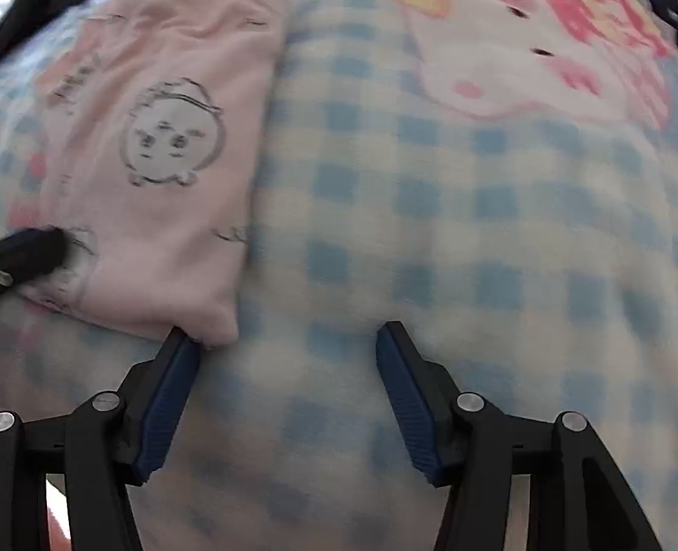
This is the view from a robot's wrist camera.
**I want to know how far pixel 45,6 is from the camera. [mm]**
206 mm

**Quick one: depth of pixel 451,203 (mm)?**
124 mm

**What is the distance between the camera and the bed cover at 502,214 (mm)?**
121 mm

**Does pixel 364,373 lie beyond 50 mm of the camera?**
yes

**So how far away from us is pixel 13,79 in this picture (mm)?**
175 mm

